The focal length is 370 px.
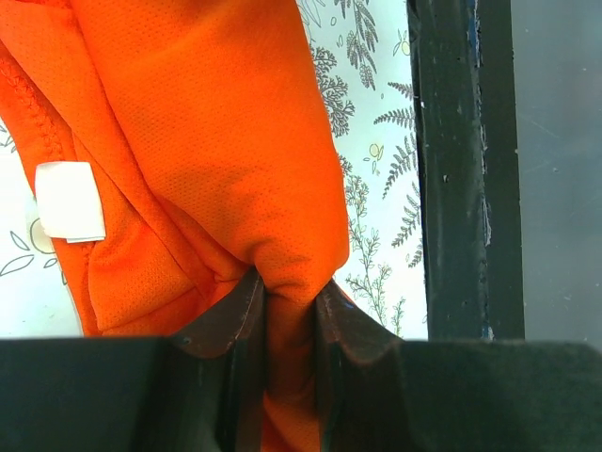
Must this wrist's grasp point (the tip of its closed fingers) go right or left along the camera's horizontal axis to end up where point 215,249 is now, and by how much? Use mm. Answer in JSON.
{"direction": "left", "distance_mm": 26}

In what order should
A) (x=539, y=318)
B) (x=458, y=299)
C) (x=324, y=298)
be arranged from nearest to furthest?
(x=324, y=298), (x=458, y=299), (x=539, y=318)

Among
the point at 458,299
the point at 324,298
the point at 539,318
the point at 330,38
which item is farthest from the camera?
the point at 539,318

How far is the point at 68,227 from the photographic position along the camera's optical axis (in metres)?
0.117

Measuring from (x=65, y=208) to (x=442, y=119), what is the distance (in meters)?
0.227

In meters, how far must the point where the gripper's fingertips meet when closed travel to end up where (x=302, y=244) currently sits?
0.043

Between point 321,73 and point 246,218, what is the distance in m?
0.114

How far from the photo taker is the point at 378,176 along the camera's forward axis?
21.2cm

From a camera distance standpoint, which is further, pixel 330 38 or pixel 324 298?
pixel 330 38

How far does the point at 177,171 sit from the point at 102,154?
0.100 feet

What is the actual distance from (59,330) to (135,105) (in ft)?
0.263

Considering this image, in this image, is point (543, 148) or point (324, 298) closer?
point (324, 298)

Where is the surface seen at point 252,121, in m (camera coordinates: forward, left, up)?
(0.110, 0.012, 0.032)

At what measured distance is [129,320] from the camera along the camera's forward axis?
0.127 m

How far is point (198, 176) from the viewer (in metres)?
0.111

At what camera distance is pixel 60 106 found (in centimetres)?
11.5

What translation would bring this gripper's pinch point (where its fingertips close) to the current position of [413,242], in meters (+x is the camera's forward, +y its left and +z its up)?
(0.078, -0.075, 0.010)

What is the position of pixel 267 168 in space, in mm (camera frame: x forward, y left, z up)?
(109, 8, 18)

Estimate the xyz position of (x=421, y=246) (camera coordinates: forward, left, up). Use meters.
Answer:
(0.233, -0.081, -0.011)

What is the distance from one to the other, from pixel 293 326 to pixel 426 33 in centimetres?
22.3

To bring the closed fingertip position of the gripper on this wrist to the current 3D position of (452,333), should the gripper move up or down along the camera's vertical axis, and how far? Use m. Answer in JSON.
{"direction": "down", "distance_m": 0.054}

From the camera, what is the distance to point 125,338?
3.4 centimetres

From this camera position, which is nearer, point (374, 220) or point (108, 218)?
point (108, 218)

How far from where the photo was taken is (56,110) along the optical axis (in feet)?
0.377

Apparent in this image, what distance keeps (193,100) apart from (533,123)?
1.074 ft

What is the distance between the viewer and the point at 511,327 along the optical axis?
0.964 ft

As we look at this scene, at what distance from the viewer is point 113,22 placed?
10.5cm
